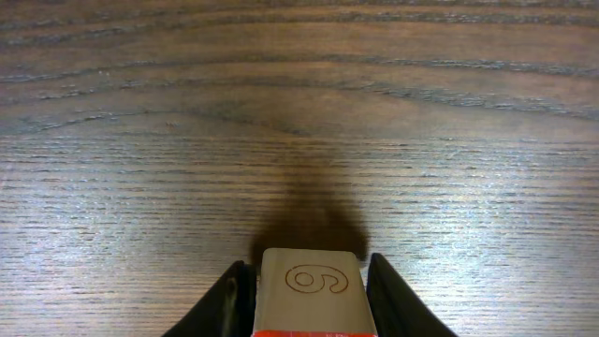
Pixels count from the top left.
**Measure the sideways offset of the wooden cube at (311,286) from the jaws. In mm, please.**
right 4 mm

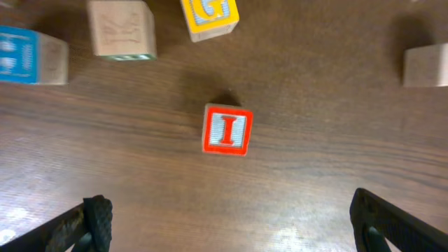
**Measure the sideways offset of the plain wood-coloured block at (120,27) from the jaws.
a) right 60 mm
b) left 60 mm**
b

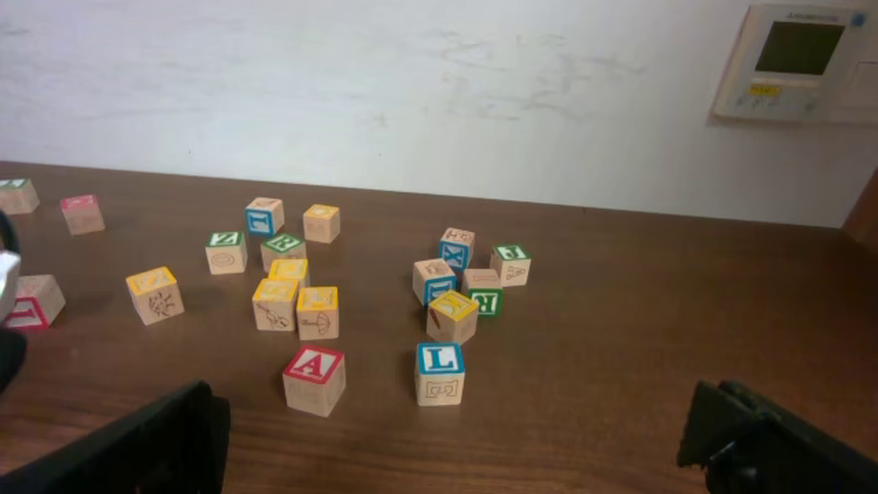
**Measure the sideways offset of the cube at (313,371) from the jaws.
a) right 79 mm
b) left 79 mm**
b

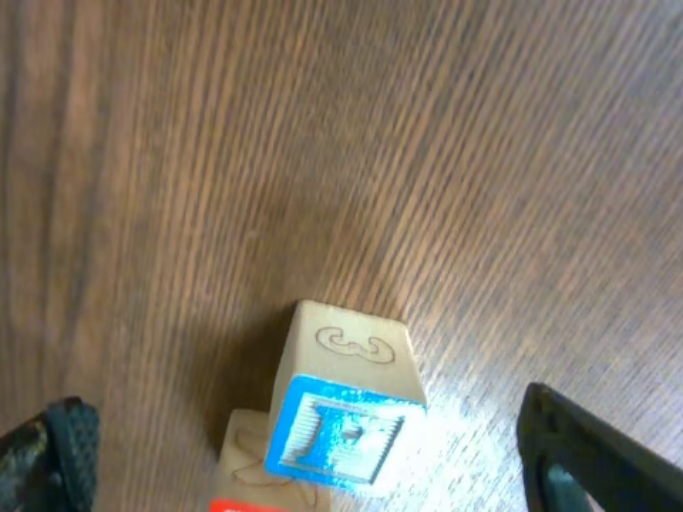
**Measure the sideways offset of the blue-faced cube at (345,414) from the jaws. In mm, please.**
right 12 mm

